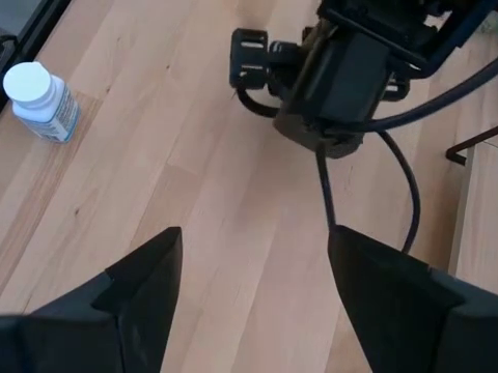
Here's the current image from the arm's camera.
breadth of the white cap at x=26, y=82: 4.0 cm
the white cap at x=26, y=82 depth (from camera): 30.0 cm
